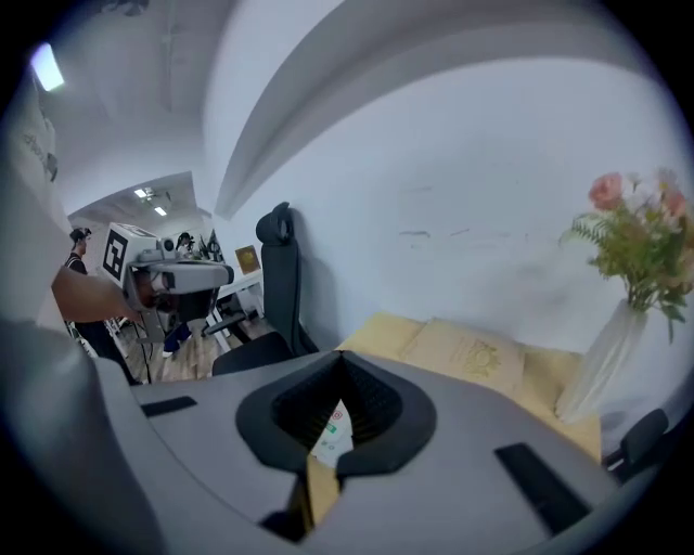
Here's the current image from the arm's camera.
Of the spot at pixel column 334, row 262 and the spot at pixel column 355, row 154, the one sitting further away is the spot at pixel column 334, row 262.
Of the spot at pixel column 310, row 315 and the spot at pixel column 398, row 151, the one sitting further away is the spot at pixel column 310, row 315.
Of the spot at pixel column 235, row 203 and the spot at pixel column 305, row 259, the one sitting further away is the spot at pixel column 235, row 203.
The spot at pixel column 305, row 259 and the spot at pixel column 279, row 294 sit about 206 mm from each other.
